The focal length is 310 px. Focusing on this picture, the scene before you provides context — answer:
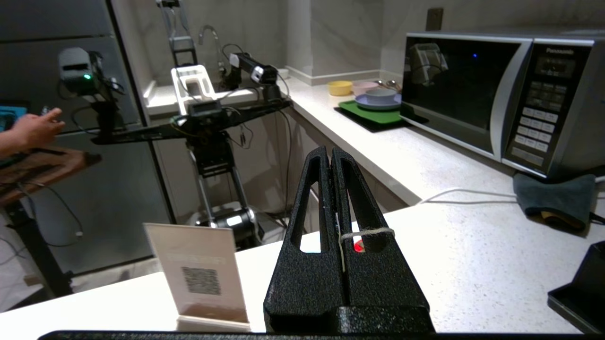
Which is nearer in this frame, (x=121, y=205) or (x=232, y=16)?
(x=121, y=205)

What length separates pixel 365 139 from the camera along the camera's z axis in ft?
3.027

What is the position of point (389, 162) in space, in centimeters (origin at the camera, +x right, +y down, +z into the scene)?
(21.3, -3.2, 77.9)

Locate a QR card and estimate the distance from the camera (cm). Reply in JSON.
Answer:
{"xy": [200, 273], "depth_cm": 36.1}

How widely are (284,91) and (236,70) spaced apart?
0.947 feet

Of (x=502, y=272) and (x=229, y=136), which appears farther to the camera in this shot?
(x=229, y=136)

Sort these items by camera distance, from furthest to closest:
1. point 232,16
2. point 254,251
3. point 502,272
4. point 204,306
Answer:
1. point 232,16
2. point 254,251
3. point 502,272
4. point 204,306

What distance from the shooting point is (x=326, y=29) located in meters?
1.485

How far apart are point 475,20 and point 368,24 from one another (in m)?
0.589

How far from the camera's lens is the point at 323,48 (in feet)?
4.999

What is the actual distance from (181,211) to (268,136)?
65.6cm

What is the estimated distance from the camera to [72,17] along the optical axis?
1245 millimetres

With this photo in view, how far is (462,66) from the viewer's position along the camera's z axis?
706mm

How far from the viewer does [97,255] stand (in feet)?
5.470

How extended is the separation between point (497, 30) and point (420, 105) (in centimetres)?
24.2

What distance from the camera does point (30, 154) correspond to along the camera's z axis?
1.056 metres

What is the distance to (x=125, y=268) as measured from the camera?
1690mm

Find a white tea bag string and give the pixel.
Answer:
(366,232)

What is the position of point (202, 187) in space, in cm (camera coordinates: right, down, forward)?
(-42.0, 5.3, 126.6)
